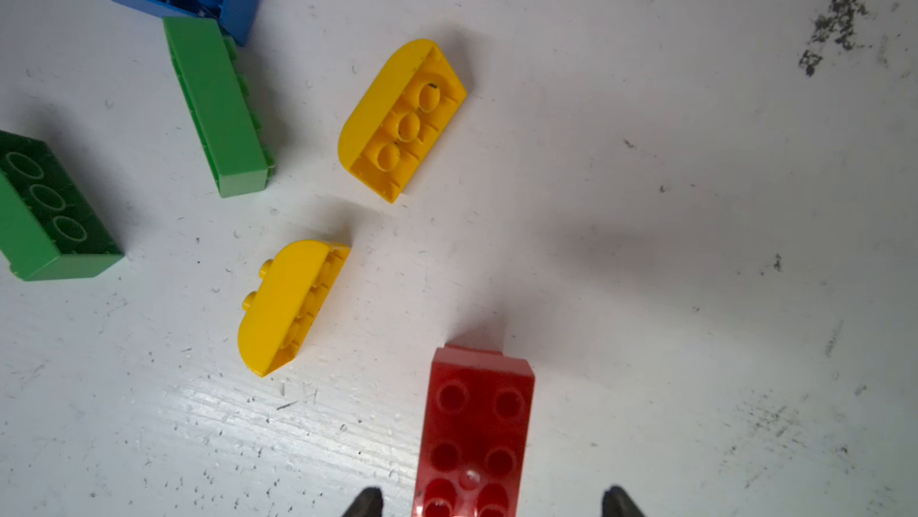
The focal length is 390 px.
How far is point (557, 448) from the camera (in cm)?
21.9
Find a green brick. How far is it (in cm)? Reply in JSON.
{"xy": [204, 51], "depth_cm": 16.6}
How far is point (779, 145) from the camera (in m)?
0.21
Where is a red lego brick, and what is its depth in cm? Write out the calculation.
Location: (482, 385)
Edges: (419, 461), (520, 475)
Size in the image = sqrt((520 - 419)**2 + (475 - 461)**2) = 102 px
True size ~ 3.1 cm
Distance from the camera = focal length * true size / size in the image = 390 * 3.1 / 102 = 11.9 cm
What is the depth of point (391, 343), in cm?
20.9
